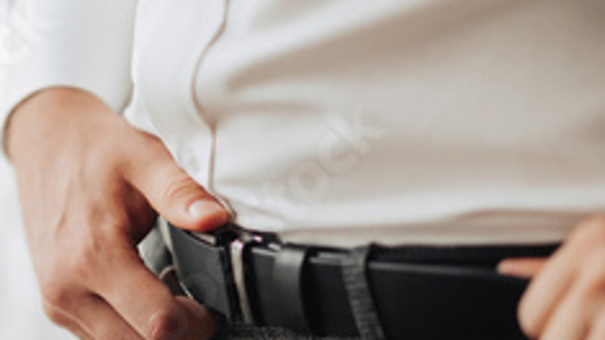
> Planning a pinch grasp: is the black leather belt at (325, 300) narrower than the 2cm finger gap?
no
